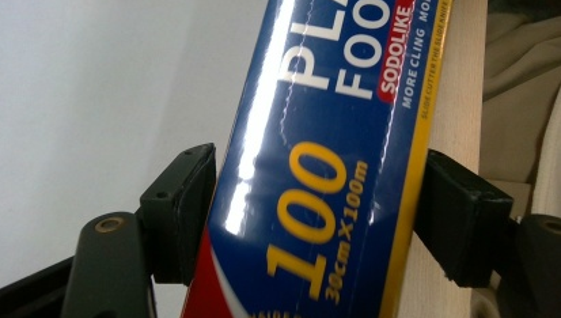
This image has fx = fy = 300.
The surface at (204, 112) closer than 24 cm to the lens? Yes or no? yes
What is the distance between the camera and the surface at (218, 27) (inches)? 7.8
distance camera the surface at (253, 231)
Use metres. 0.071
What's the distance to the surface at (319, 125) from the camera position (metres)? 0.074
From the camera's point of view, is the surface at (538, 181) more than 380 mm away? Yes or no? no
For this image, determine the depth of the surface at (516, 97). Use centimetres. 21.4
